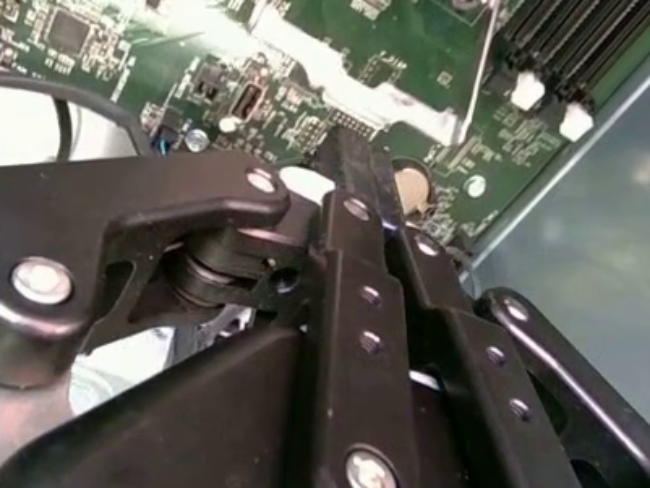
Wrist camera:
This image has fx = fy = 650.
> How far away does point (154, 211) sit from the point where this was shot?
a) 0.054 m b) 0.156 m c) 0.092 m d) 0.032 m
c
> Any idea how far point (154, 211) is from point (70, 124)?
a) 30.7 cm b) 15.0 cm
b
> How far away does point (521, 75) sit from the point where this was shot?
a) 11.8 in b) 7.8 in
b
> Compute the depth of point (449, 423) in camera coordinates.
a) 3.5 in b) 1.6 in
a
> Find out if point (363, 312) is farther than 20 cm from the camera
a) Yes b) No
b
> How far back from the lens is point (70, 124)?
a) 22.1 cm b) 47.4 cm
a
